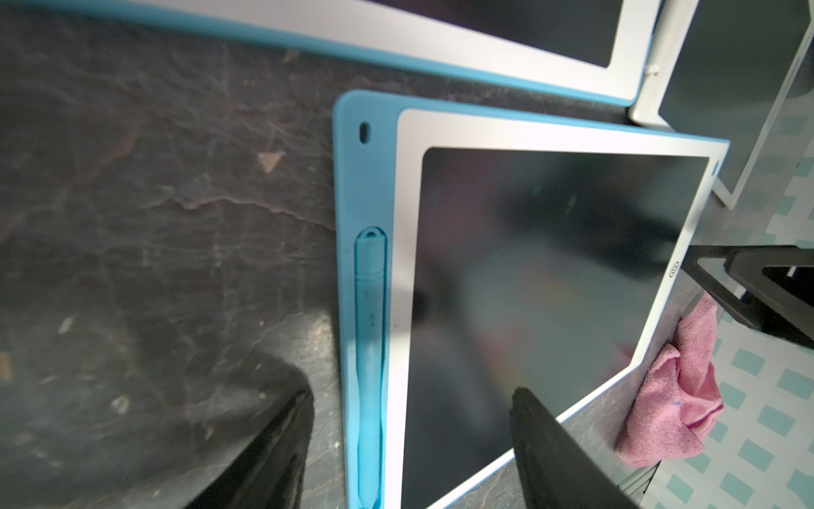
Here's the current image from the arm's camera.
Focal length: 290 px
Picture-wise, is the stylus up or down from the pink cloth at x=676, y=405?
Up
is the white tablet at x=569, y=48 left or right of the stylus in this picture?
Right
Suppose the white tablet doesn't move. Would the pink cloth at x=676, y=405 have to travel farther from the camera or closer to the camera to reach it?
Closer
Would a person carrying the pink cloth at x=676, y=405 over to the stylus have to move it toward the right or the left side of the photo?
Left
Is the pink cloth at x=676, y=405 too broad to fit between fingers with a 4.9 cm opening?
Yes
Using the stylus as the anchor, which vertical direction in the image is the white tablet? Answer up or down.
Up
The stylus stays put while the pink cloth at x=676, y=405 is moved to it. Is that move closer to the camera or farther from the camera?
Closer
